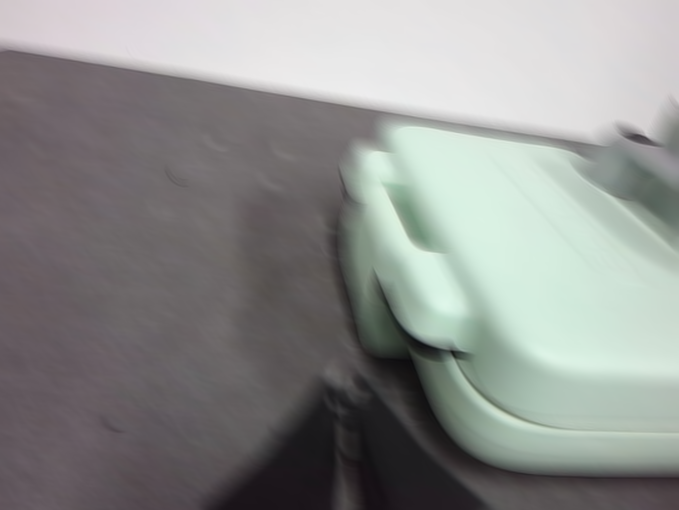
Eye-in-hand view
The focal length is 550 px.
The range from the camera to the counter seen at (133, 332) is 0.29 m.
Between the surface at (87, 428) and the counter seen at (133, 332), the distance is 0.06 m.
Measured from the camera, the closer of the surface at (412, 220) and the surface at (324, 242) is the surface at (412, 220).
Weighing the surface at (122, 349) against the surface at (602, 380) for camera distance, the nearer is the surface at (602, 380).
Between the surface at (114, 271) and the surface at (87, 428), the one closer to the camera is the surface at (87, 428).
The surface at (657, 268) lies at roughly 0.28 m from the camera.
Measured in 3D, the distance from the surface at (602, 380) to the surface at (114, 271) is 0.27 m.
